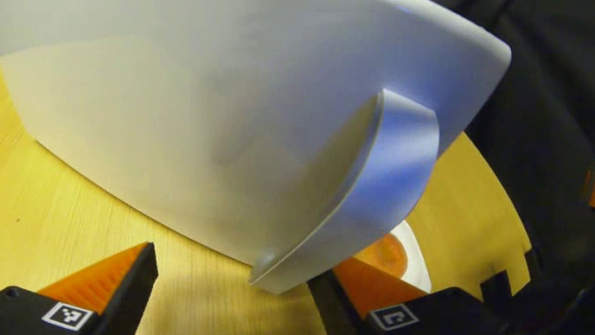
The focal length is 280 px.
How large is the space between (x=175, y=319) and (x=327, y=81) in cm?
21.8

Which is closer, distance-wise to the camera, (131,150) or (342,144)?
(342,144)

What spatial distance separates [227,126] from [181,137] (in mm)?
28

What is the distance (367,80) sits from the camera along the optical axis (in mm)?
71

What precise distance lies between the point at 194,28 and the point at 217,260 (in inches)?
8.35

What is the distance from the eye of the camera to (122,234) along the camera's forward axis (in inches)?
7.92

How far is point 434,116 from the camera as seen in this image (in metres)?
0.073

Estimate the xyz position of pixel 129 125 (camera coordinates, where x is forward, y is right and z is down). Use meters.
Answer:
(0.117, -0.082, -0.022)

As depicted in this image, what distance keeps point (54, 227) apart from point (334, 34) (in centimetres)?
27.1

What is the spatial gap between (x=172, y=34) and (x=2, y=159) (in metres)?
0.315

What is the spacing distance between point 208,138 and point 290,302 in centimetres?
18.6

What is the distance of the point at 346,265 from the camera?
13.1 centimetres

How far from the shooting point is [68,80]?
10.5cm

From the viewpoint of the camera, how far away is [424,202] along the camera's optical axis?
364mm

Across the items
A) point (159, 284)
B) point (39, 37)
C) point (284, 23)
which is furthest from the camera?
point (159, 284)

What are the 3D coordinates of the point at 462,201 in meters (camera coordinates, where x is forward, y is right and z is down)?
(0.391, 0.273, 0.069)

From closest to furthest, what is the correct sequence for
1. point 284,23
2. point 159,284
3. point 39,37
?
point 284,23
point 39,37
point 159,284

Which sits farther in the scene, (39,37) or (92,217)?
(92,217)

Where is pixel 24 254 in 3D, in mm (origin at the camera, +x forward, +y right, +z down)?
(141, -225, 102)

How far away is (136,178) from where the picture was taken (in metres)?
0.156

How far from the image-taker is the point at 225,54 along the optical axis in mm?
76

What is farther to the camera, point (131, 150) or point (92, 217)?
point (92, 217)

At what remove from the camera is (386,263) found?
24.9 centimetres
